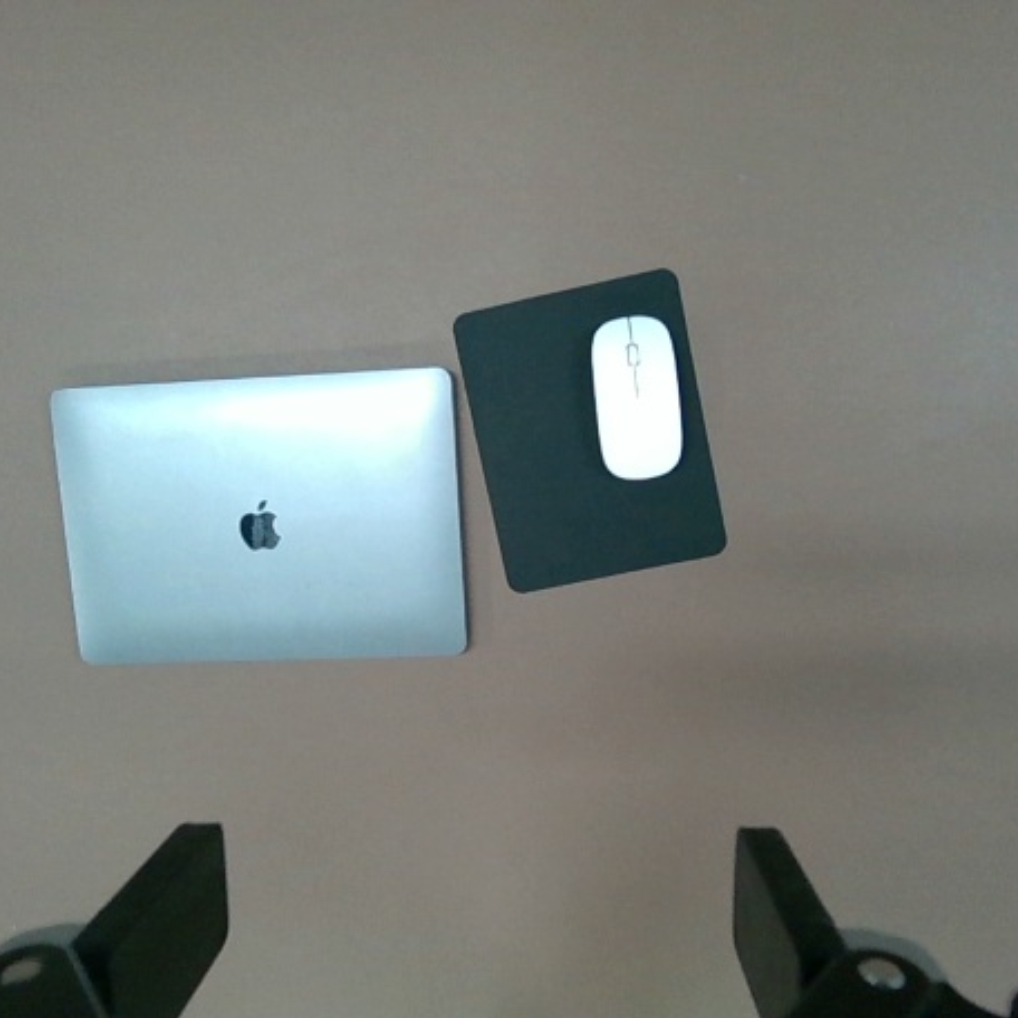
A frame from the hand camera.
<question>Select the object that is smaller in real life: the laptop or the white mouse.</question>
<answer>The white mouse</answer>
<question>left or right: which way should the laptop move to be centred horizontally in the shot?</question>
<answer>Right</answer>
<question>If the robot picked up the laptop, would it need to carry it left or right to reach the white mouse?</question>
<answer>Right</answer>
